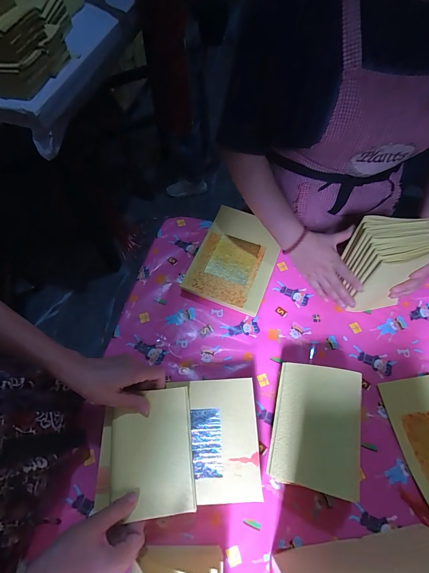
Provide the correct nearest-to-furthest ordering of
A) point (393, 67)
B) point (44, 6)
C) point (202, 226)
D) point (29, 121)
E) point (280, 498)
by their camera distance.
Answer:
point (393, 67) → point (280, 498) → point (202, 226) → point (29, 121) → point (44, 6)

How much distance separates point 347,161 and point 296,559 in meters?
0.633

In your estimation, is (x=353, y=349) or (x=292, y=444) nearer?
(x=292, y=444)

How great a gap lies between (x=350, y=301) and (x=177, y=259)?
14.21 inches

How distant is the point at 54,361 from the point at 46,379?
0.070 meters

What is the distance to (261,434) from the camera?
0.493m

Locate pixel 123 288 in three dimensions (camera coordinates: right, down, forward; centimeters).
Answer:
(-46.5, 0.9, 151.8)

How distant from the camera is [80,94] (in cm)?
143.0

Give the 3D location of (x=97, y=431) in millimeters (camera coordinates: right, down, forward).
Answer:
(-198, 244, 499)

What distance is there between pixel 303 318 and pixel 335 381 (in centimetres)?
16.9

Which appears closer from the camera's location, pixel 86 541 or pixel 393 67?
pixel 86 541

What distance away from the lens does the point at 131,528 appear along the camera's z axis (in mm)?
371

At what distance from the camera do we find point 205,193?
171.5cm

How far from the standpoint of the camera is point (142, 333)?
1.880 ft

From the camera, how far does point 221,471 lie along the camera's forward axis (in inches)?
16.49

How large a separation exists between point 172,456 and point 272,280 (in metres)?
0.379

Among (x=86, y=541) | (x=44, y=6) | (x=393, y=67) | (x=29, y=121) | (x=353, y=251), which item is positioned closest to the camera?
(x=86, y=541)

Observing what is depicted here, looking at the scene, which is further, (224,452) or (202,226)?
(202,226)

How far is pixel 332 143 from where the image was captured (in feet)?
1.629

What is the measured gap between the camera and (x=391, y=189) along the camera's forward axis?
2.096 ft

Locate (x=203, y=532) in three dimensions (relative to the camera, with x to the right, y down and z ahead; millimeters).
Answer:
(-16, 358, 433)

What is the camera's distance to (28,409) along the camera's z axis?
37.8 cm

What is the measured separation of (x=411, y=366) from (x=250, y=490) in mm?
366
